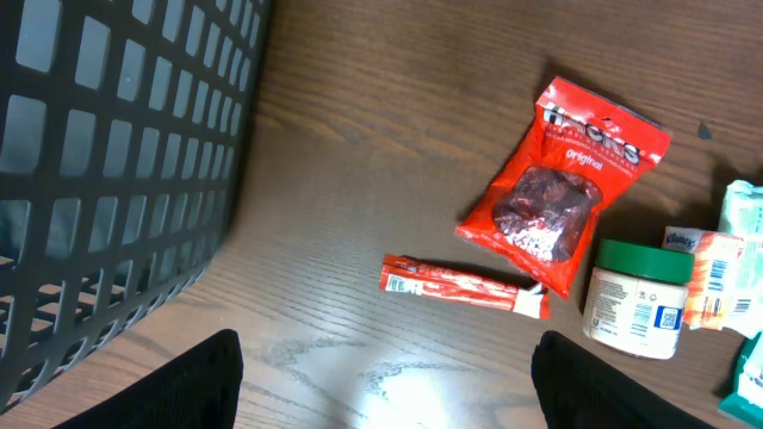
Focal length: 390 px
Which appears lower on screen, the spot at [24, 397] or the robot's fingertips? the spot at [24, 397]
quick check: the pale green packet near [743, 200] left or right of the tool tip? right
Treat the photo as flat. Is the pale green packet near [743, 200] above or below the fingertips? above
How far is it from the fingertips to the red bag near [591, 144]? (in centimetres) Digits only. 29.0
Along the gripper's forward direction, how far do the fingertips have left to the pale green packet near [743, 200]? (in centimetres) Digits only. 22.6
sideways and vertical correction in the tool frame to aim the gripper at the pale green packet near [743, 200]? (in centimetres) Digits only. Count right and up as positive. (30.3, -5.9)
